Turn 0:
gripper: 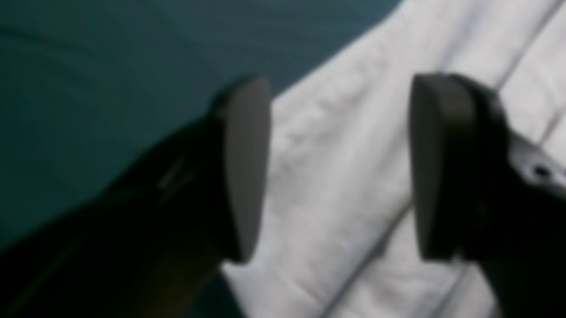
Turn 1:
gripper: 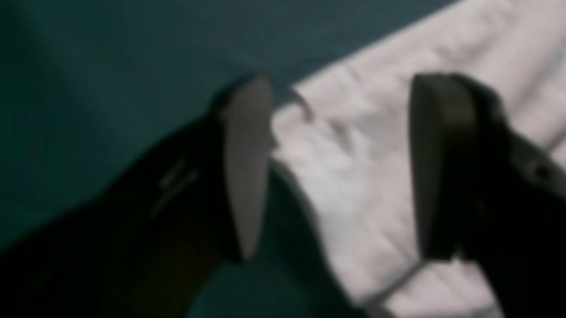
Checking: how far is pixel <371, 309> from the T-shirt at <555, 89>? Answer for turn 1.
16.0 centimetres
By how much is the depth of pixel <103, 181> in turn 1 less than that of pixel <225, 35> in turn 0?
6.8 centimetres
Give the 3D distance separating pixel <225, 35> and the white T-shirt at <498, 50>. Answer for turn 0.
20.0 centimetres
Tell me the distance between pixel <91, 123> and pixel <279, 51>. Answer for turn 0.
11.5 centimetres
